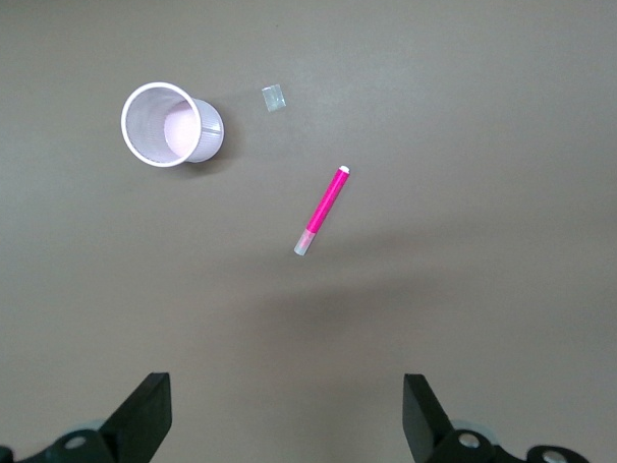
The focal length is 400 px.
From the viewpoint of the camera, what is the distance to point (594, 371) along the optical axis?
538mm

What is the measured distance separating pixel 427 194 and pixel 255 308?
28.4 centimetres

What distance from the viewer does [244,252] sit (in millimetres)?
549

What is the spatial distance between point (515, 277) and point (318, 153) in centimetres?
31.3

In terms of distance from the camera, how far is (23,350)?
601mm

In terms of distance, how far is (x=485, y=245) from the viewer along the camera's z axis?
0.52 m

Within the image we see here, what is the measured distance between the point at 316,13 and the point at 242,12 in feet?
0.30

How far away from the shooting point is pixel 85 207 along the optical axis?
1.807ft

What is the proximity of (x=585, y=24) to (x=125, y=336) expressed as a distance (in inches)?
28.67

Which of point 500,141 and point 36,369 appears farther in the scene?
point 36,369

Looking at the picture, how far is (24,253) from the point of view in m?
0.57

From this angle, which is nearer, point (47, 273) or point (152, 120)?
point (152, 120)

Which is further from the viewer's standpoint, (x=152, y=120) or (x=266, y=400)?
(x=266, y=400)

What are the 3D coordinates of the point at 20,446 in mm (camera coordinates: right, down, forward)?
(-456, 341, 628)

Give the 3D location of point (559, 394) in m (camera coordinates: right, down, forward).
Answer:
(0.355, 0.231, 0.548)

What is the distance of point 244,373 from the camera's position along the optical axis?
0.58m

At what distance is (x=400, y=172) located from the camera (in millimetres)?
509

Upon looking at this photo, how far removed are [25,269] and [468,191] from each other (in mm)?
632

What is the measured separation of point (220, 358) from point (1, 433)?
386mm

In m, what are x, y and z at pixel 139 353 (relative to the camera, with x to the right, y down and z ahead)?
(-0.251, 0.182, 0.586)

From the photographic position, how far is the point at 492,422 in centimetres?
56.2
